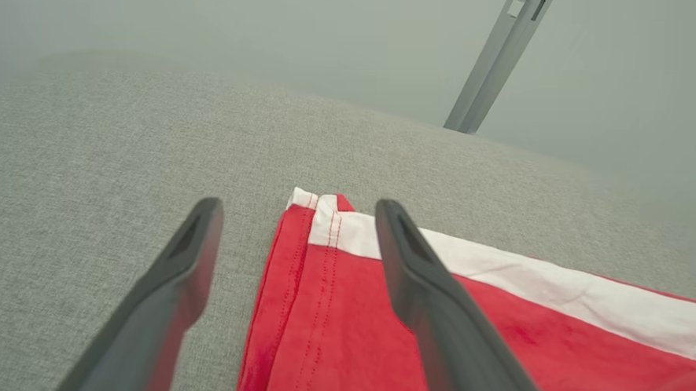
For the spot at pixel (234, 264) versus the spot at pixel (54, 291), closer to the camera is the spot at pixel (54, 291).
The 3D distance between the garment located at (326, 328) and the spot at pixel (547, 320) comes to 0.133 m.
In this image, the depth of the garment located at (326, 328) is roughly 0.183 m.
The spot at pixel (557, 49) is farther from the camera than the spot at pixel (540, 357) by 0.471 m.
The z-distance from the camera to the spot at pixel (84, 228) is 0.184 m.
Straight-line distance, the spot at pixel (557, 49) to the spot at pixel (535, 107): 0.107 m.
